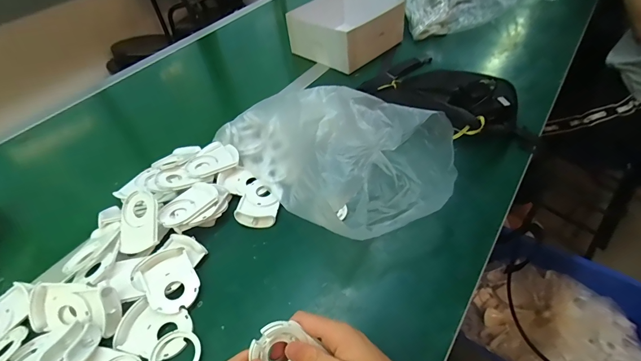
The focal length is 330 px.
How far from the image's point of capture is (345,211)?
476 millimetres

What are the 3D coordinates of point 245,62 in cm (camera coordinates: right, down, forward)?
(-50.0, -78.7, 221.1)

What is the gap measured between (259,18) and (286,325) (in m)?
2.050

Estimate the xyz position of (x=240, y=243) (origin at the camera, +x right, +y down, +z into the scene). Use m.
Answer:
(-0.111, 0.088, 0.457)

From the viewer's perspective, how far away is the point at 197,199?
47.4 centimetres

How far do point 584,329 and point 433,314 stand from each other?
88.9 cm

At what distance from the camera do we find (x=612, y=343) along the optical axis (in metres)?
0.912

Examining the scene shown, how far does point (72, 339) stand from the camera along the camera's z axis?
358 mm

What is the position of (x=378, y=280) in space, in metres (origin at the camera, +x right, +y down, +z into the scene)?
(0.071, 0.123, 0.408)

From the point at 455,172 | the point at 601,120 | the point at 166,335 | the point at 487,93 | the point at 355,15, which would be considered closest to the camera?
the point at 166,335

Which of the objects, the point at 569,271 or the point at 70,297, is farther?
the point at 569,271

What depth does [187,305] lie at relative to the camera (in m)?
0.395

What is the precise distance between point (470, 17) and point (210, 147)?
0.766 meters

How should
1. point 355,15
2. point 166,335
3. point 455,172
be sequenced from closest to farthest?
1. point 166,335
2. point 455,172
3. point 355,15

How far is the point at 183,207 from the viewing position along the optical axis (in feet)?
1.541

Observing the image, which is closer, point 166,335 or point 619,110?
point 166,335

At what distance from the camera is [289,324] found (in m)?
0.294

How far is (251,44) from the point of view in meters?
2.105

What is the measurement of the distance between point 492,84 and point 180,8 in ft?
5.529

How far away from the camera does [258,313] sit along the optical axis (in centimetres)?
39.0

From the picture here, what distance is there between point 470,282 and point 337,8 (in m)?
0.764

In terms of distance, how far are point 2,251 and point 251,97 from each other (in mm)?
1619

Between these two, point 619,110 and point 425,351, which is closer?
point 425,351
